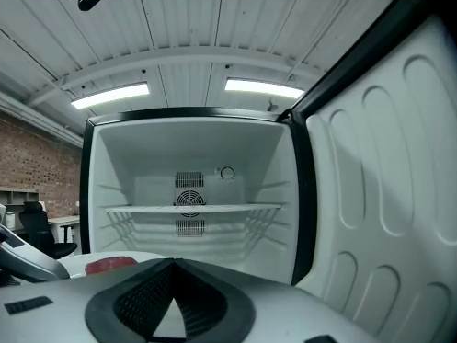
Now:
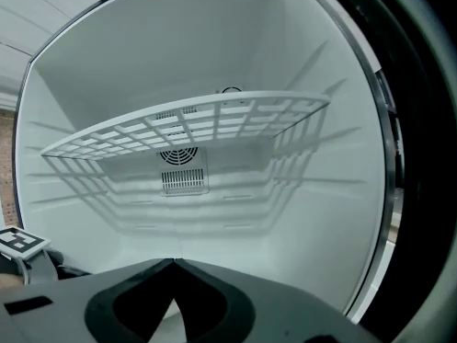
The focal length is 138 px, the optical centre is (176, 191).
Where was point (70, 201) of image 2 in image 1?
[116, 243]
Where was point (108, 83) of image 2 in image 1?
[149, 154]
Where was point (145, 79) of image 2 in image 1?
[175, 156]
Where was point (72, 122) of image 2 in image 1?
[119, 181]
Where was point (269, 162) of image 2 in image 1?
[246, 218]
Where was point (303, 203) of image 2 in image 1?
[263, 247]
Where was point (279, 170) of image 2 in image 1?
[251, 226]
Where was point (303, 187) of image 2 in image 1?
[263, 239]
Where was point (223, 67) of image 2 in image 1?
[227, 157]
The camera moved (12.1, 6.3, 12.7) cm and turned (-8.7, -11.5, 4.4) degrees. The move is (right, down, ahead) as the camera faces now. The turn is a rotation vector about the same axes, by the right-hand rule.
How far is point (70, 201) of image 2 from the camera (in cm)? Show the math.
Match in image 1: (116, 243)
Lens distortion: too large to triangulate
Estimated depth: about 21.0 cm
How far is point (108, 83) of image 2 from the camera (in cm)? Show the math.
Match in image 1: (149, 154)
Lens distortion: too large to triangulate
Estimated depth: about 21.3 cm
